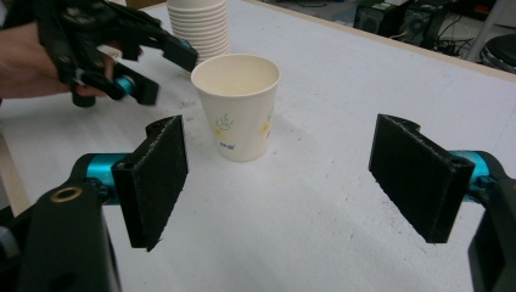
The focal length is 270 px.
Q1. For a 25 mm opening, is the cup at <235, 78> narrow enough? Answer yes or no.
A1. no

Q2. Before I go further, how long is the cup at <235, 78>?
A2. approx. 99 mm

